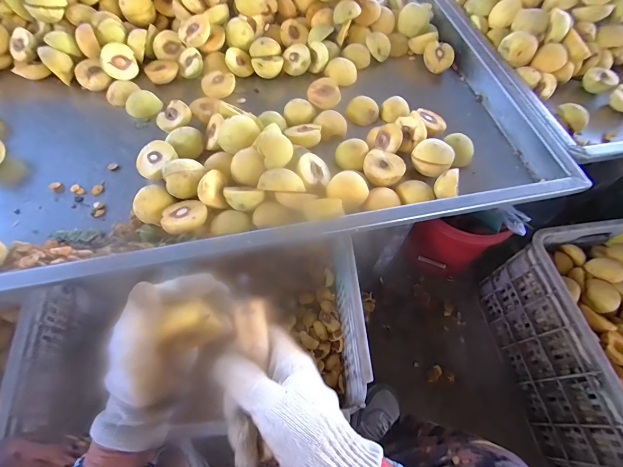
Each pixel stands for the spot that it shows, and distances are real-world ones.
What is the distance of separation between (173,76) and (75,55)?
18.1 cm

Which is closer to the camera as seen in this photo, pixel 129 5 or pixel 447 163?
pixel 447 163

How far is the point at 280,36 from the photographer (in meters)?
0.684

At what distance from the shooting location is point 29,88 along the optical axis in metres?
0.624

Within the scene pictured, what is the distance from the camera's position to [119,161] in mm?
533

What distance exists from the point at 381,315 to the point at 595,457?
48.8 cm

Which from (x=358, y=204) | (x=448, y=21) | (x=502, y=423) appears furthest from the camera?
(x=502, y=423)

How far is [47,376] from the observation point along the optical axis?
55.8 cm

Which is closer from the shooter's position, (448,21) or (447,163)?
(447,163)

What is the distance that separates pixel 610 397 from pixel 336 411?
1.869ft

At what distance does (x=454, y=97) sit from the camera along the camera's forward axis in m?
0.706

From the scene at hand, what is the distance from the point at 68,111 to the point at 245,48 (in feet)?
1.166

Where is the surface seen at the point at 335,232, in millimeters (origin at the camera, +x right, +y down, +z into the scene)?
(32, -1, 423)

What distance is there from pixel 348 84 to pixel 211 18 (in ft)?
1.024

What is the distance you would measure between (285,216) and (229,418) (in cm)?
28.1

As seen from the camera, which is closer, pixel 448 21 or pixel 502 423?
pixel 448 21

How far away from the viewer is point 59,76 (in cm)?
60.8

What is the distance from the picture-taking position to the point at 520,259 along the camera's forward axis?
688 mm

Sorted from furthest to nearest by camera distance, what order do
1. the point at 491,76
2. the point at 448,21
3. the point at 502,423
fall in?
1. the point at 502,423
2. the point at 448,21
3. the point at 491,76

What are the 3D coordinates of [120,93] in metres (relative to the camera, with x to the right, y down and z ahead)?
(-0.361, -0.265, 0.604)

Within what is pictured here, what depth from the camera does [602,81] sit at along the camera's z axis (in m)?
0.632

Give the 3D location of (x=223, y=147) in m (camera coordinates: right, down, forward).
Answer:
(-0.142, -0.139, 0.515)

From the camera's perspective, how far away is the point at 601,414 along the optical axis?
54.9 cm
